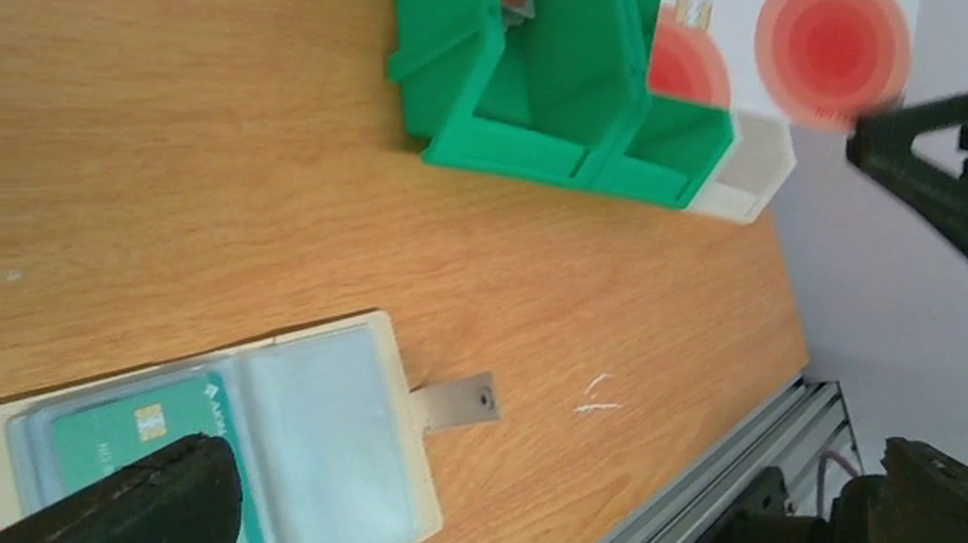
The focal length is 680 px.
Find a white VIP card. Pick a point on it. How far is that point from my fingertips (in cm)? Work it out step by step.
Where the fingertips would meet: at (554, 476), depth ≈ 9.5 cm
White VIP card: at (769, 32), depth ≈ 20.9 cm
Forward = object depth - fingertip depth = 20.9 - 9.5 = 11.4 cm
Right of the fingertips ≈ 6.7 cm
Down from the fingertips ≈ -9.7 cm
Distance = √(forward² + right² + down²) = √(11.4² + 6.7² + (-9.7)²) = 16.4 cm
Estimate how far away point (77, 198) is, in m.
0.232
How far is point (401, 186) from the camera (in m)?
0.343
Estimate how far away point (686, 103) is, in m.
0.493
